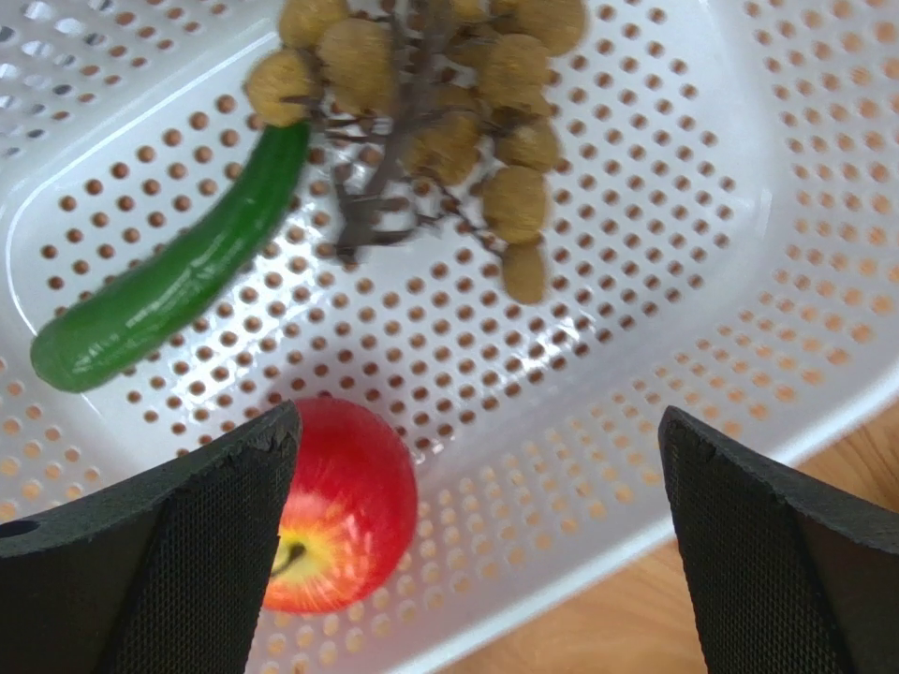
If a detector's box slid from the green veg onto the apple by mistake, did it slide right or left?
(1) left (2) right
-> 2
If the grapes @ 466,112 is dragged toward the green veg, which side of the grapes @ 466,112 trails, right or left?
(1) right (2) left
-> 1
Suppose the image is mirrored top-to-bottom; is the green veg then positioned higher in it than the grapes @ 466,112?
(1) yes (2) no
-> 1
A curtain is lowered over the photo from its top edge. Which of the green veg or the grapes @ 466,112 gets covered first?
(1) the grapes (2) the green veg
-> 1
